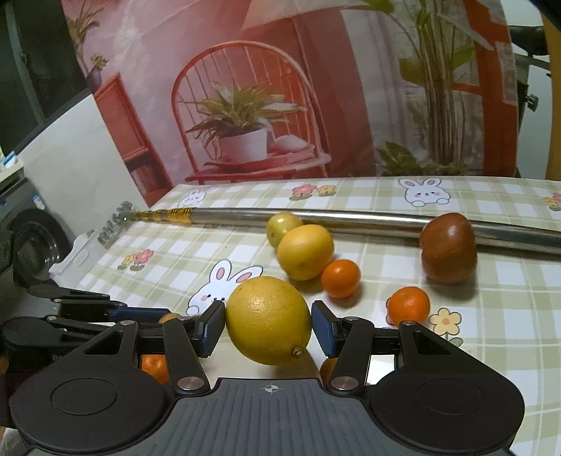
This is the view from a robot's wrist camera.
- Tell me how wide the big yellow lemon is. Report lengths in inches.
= 2.0
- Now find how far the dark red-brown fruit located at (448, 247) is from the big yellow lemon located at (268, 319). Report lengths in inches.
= 6.5
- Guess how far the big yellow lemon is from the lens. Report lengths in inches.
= 5.0
